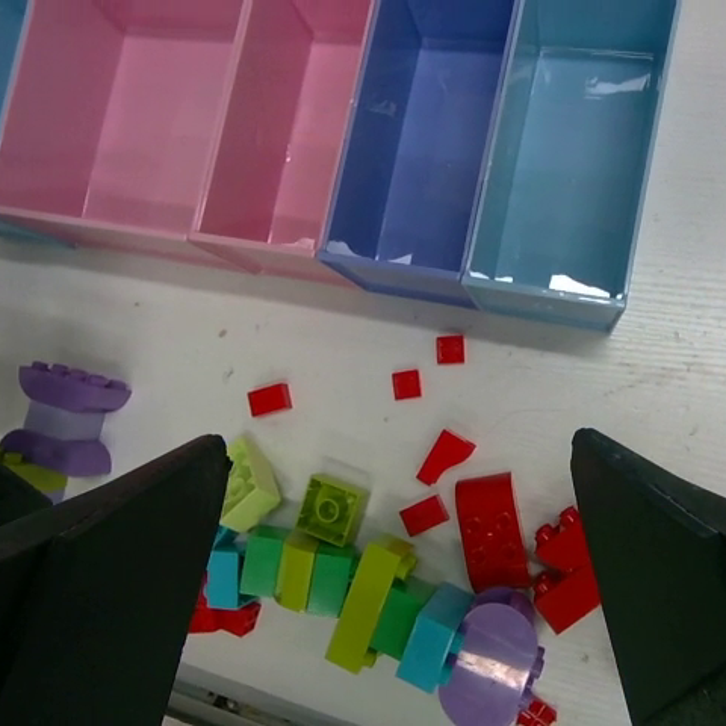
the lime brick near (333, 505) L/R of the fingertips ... Left.
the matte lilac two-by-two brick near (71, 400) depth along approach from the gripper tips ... 14.4 cm.
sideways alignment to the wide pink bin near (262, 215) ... Left by 9.1 cm.
